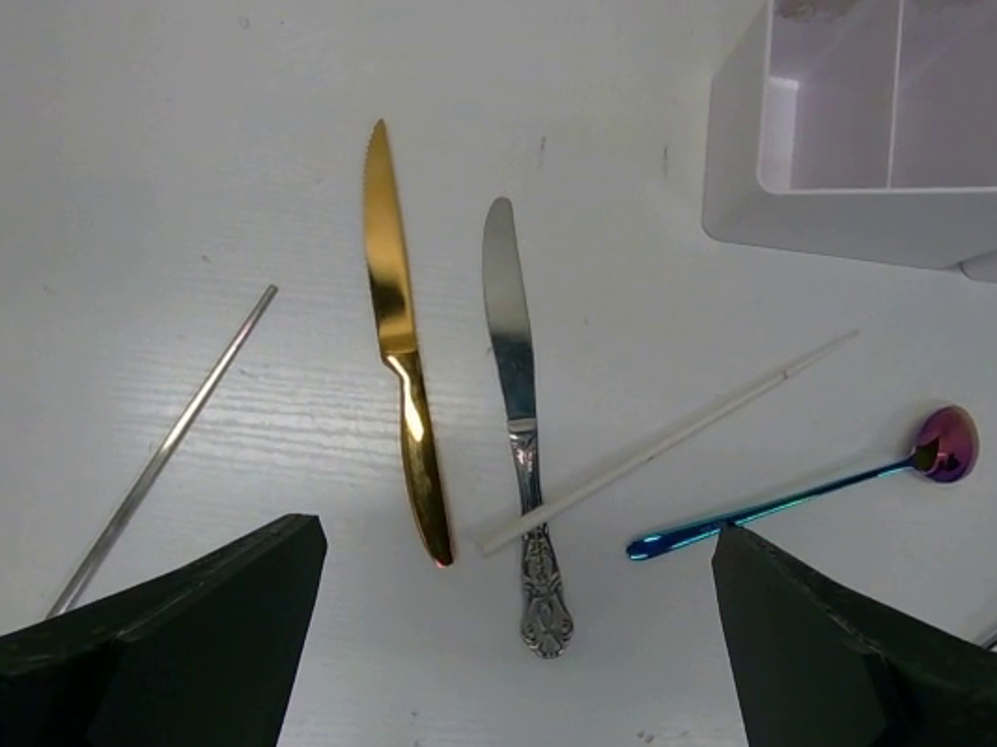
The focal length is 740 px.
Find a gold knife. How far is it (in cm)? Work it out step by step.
Pixel: (383, 215)
Edge pixels: (369, 146), (433, 559)
Apparent size = √((433 - 369)² + (559 - 146)²) = 418 px
True size ≈ 20.2 cm
Distance = focal length × true size / apparent size = 740 × 20.2 / 418 = 35.8 cm
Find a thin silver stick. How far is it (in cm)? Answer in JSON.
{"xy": [101, 549], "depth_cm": 33.7}
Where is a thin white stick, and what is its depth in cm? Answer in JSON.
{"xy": [749, 393], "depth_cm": 38.1}
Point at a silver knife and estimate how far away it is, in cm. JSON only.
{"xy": [546, 626], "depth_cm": 36.5}
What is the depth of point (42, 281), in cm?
33.4
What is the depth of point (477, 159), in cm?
36.2
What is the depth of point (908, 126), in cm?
32.4
